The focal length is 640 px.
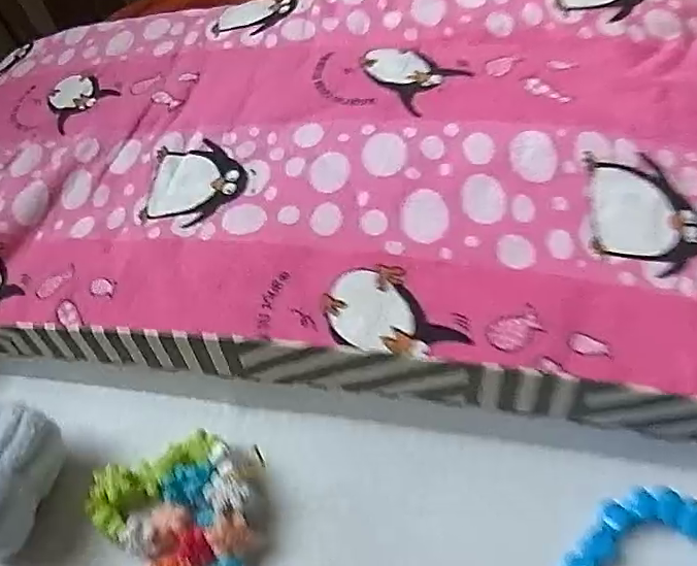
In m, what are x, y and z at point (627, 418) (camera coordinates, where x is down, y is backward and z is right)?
(0.033, -0.164, 0.080)

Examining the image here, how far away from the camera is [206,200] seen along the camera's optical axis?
276 millimetres

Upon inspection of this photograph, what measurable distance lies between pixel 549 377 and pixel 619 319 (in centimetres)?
7.0

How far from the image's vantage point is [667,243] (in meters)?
0.227

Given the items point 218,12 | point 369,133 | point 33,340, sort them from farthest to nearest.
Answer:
point 218,12 > point 369,133 > point 33,340

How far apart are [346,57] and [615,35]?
136 mm

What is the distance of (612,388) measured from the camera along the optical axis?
0.520 feet

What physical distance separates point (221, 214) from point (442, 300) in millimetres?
102

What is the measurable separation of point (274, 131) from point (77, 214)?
103mm

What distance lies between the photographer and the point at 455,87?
28.4 cm

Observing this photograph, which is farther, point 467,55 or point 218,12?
point 218,12

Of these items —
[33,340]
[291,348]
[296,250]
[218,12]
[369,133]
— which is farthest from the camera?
[218,12]

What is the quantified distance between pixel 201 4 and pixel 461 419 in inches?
16.02

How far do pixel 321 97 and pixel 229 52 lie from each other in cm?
8.0

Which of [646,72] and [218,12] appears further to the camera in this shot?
[218,12]

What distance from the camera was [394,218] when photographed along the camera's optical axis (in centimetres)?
25.2

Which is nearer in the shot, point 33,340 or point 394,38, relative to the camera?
point 33,340

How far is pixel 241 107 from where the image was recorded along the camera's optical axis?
306 mm

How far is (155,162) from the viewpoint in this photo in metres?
0.297

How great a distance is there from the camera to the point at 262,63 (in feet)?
1.075

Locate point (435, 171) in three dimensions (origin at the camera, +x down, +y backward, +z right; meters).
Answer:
(-0.046, -0.259, 0.037)

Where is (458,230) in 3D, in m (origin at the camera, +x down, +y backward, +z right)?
(-0.021, -0.244, 0.043)

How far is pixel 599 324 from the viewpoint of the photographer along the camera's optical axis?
0.703 feet
